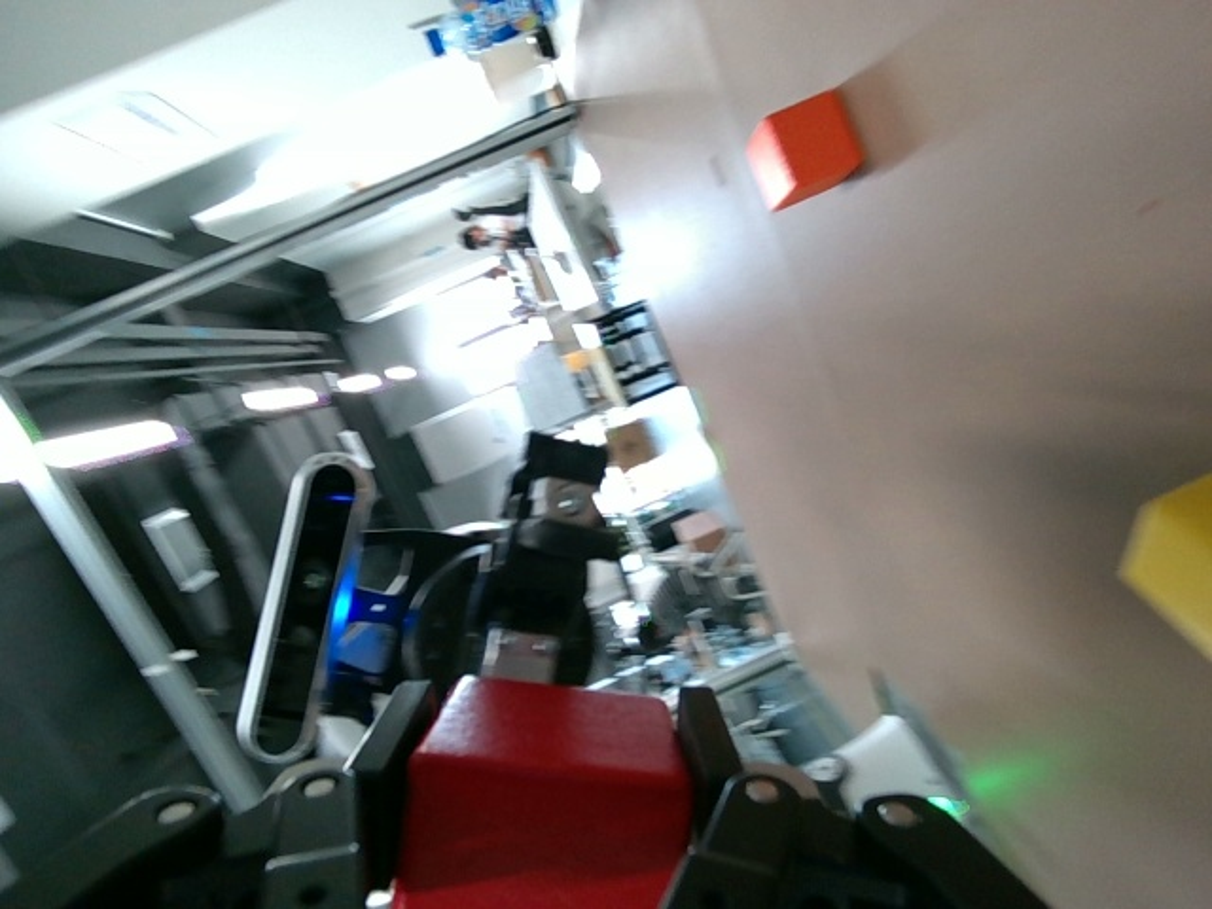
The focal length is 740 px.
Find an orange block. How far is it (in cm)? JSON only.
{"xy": [802, 150], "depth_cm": 45.2}
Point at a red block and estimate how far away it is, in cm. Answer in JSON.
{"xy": [550, 794], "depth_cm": 12.5}
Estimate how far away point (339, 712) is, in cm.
26.5
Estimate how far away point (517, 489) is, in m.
0.26
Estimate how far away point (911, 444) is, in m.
0.56
